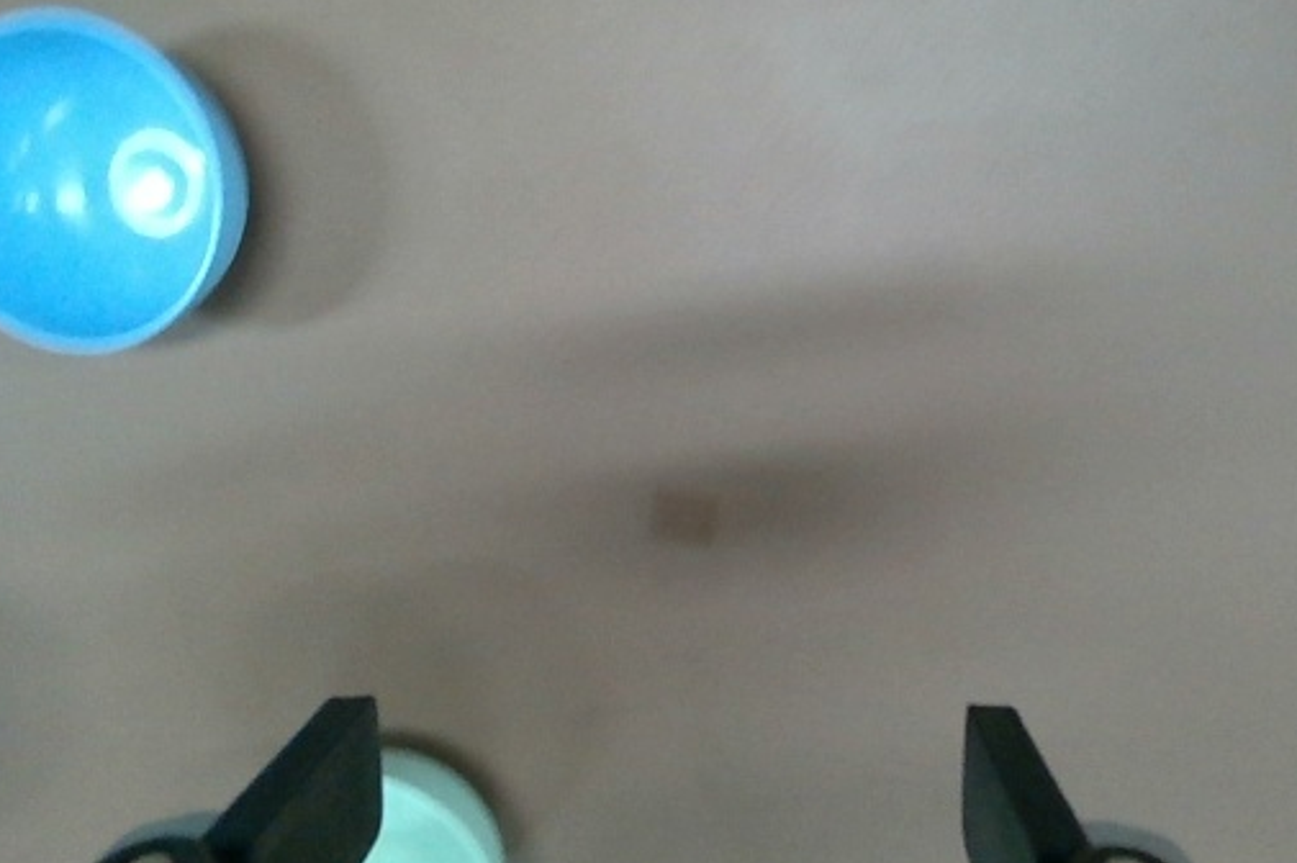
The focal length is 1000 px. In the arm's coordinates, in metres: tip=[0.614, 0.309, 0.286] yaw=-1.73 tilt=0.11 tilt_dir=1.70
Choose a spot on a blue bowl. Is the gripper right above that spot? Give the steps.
Blue bowl: at (80, 165)
Going straight down, the gripper lands at: (782, 401)
Gap right in the image ≈ -0.305 m
Gap up in the image ≈ 0.108 m
Image right, in the arm's axes = (cos(yaw), sin(yaw)) = (cos(-1.73), sin(-1.73)) = (-0.159, -0.987)
Image up, in the arm's axes = (-sin(yaw), cos(yaw)) = (0.987, -0.159)
Move = gap right × image right + gap up × image up = -0.305 × (-0.159, -0.987) + 0.108 × (0.987, -0.159) = (0.155, 0.284) m
Goal = tip + move = (0.614, 0.309) + (0.155, 0.284) = (0.769, 0.593) m
Distance to move = √(0.155² + 0.284²) = 0.324 m
Lined up (within 0.02 m)? 0.324 ≥ 0.02, so no
